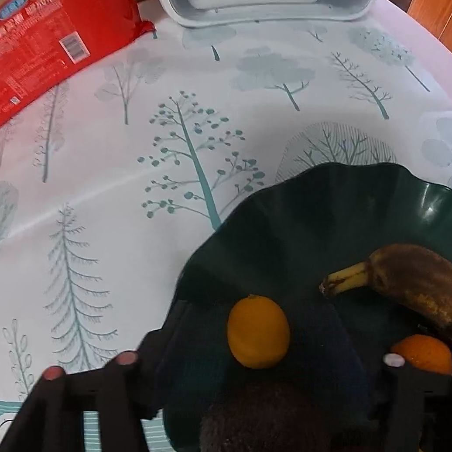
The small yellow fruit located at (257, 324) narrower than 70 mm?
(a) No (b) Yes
b
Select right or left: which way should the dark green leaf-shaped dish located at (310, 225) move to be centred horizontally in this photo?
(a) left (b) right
a
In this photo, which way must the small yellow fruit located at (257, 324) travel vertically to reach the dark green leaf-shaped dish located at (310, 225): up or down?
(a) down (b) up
b
